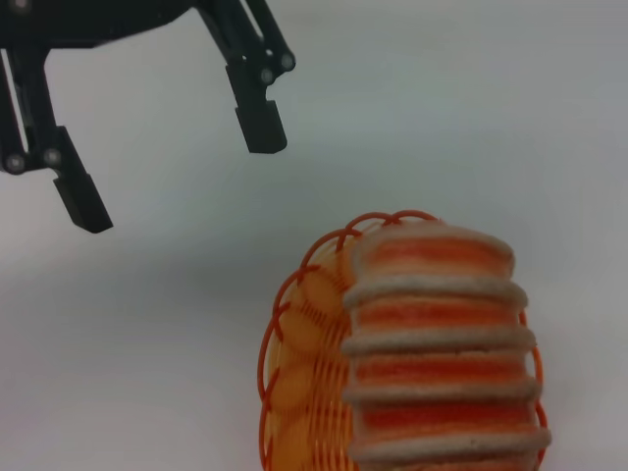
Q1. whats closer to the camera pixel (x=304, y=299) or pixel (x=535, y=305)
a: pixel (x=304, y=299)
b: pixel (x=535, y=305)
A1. a

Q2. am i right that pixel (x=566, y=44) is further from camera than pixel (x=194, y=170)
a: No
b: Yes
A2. b

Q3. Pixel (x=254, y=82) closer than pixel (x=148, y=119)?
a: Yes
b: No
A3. a

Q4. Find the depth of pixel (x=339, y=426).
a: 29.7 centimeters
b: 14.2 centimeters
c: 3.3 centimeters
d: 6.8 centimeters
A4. a

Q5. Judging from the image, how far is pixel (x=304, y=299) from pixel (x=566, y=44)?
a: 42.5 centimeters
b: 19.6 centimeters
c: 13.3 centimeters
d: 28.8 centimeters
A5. d

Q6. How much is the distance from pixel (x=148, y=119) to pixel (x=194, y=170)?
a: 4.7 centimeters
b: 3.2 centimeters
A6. a

